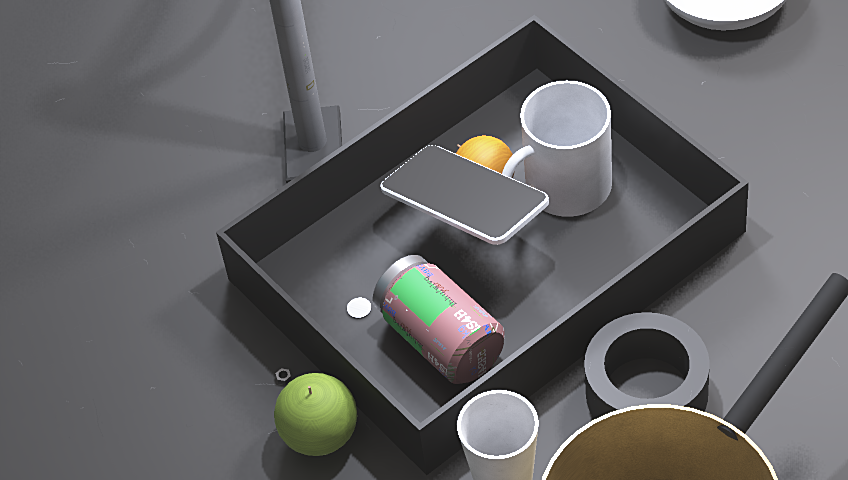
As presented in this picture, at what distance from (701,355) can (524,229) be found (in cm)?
24.7

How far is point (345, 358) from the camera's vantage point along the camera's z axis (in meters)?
1.884

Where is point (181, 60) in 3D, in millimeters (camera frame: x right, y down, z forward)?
(-255, -189, 2227)

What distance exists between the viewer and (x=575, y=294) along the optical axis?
1994mm

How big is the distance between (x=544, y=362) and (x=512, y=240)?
0.171 metres

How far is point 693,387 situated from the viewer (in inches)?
73.47

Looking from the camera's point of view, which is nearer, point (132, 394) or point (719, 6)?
point (132, 394)

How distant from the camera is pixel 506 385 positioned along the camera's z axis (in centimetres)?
188.9

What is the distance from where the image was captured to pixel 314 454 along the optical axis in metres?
1.885

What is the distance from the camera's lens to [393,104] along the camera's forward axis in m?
2.164

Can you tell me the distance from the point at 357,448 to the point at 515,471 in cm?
17.9

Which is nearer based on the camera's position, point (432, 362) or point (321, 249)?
point (432, 362)

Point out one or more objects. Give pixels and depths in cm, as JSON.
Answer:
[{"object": "cup", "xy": [499, 435], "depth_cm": 185.6}, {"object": "jar", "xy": [438, 319], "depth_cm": 190.8}]

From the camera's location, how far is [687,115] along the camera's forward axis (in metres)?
2.122

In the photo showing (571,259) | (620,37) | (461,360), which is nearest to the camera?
(461,360)

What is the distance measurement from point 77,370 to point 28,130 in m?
0.315

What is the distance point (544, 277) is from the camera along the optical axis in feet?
6.593

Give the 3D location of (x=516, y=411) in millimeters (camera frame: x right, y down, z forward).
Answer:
(80, 148, 1824)
